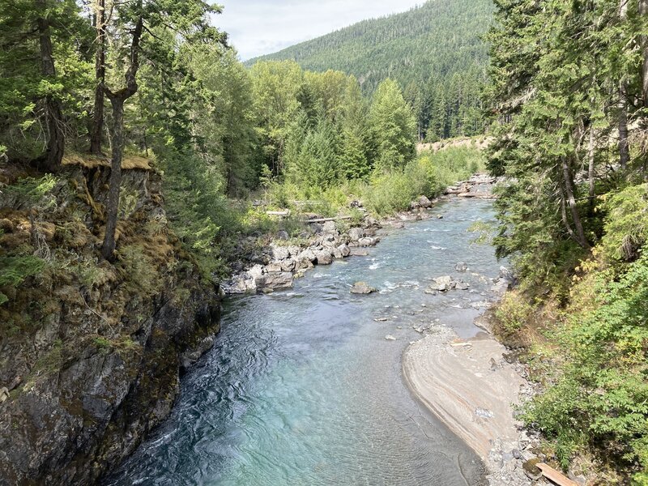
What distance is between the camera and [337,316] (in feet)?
71.4

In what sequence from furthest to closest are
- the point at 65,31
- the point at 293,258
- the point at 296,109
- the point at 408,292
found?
1. the point at 296,109
2. the point at 293,258
3. the point at 408,292
4. the point at 65,31

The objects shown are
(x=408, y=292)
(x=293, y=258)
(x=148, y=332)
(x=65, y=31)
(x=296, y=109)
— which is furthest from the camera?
(x=296, y=109)

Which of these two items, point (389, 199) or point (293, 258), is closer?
point (293, 258)

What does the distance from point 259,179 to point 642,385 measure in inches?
1905

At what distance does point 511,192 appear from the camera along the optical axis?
57.1 feet

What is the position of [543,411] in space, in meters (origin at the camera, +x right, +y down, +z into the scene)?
(6.03, 4.63, 11.06)

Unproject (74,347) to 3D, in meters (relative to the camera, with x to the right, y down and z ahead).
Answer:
(-6.54, 2.73, 10.55)

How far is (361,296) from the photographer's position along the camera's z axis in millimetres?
24281

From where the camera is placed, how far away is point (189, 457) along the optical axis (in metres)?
12.0

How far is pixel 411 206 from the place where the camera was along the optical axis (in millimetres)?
50719

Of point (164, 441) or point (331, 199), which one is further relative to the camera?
point (331, 199)

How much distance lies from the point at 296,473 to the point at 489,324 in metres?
11.7

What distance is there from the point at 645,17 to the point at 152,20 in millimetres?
12848

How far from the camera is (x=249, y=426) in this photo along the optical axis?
1334 cm

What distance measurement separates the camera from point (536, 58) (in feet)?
54.5

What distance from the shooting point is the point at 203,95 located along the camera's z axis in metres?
13.1

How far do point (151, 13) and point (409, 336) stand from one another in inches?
627

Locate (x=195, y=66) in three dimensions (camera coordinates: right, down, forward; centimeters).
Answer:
(-1259, -1736, 3941)

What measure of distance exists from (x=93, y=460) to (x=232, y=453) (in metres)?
3.71

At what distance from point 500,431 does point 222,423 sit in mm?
8882

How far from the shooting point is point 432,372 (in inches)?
610

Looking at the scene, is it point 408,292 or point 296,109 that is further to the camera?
point 296,109
